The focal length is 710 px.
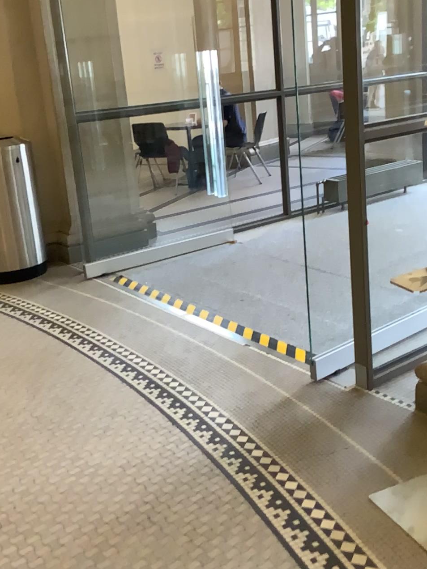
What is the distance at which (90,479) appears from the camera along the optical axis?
274 centimetres

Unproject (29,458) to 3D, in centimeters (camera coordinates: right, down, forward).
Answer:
(-73, 69, 291)

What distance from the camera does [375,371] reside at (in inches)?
131

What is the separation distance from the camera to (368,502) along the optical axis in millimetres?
2433

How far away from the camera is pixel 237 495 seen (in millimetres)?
2549

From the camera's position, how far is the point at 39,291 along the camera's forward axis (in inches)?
197

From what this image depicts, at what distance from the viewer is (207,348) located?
3804 mm

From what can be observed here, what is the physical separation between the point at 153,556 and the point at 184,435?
72 centimetres

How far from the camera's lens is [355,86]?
2.78m

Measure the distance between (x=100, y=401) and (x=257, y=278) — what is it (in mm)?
1807

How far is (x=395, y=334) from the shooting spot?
3.66m

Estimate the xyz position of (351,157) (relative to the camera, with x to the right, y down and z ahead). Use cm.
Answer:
(57, -53, 289)

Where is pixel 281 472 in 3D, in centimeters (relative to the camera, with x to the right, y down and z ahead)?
(25, 69, 265)

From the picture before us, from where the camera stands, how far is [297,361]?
3542 millimetres

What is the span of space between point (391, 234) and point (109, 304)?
1.99 metres
